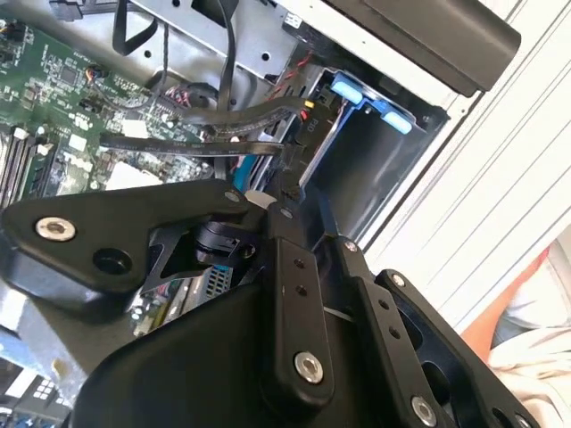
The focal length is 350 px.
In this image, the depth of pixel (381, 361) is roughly 3 in.
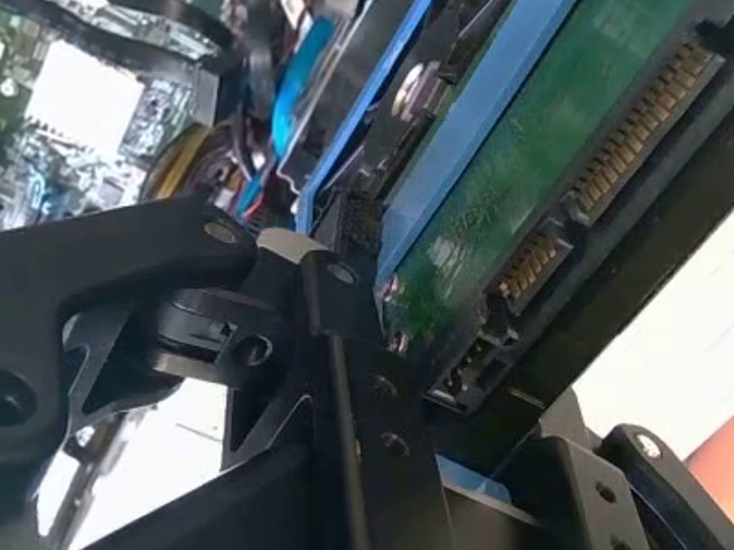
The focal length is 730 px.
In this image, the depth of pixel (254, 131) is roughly 11 in.
